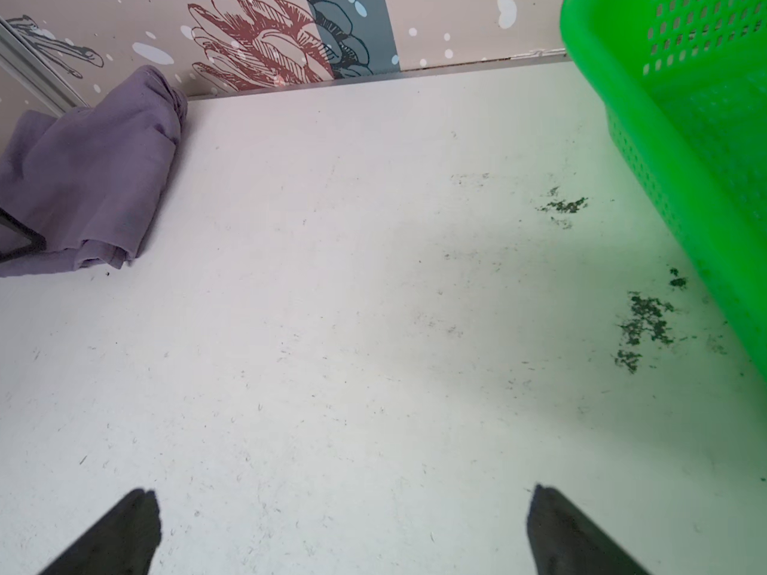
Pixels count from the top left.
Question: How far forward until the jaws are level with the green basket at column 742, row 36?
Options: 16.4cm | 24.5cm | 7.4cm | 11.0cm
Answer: 24.5cm

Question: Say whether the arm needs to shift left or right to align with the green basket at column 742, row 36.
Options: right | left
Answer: right

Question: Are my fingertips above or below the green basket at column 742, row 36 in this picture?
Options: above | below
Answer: below

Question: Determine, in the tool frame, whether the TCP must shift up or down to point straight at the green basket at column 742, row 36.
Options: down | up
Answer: up

